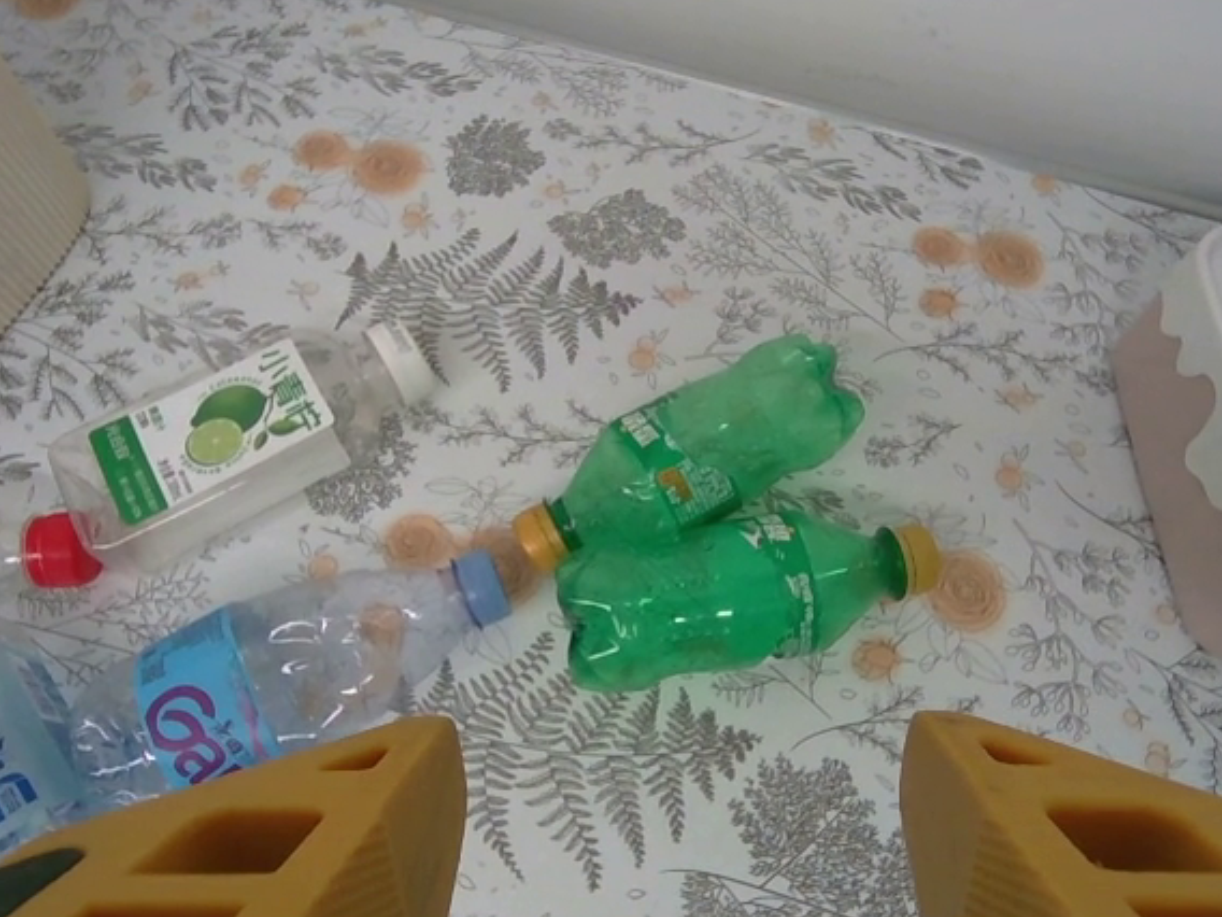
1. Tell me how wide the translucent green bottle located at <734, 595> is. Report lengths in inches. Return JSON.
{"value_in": 2.2}
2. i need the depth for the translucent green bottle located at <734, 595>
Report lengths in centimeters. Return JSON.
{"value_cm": 33.0}
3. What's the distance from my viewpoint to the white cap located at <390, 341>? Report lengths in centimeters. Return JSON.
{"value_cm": 39.0}
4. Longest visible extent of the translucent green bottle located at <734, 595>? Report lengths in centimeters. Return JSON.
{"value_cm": 15.5}
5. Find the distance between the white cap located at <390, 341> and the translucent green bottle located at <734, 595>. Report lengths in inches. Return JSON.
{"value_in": 7.7}
